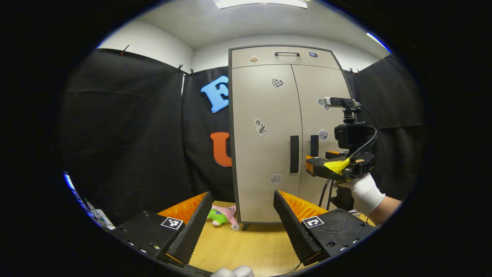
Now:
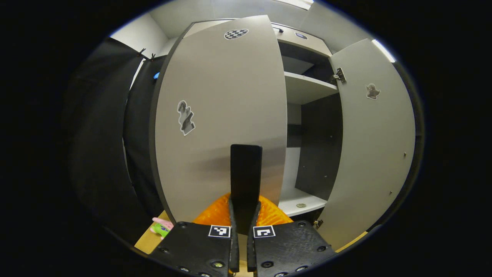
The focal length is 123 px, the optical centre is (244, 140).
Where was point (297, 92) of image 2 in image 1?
hidden
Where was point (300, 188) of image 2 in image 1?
hidden
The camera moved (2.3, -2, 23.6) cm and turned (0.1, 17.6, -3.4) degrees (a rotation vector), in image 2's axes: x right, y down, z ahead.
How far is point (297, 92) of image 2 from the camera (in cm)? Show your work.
Same point in image 1: hidden, so can't triangulate
Depth by eye ≈ 33.7 cm
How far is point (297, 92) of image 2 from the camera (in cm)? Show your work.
Same point in image 1: hidden, so can't triangulate
Depth by eye ≈ 33.4 cm
